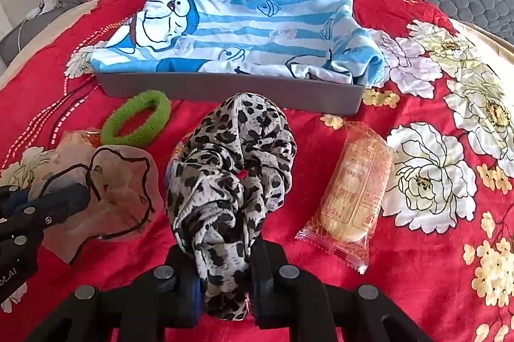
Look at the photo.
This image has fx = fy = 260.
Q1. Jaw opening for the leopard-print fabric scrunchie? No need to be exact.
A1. 4cm

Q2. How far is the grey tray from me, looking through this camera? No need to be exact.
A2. 22cm

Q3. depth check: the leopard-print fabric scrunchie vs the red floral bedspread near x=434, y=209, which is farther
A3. the red floral bedspread

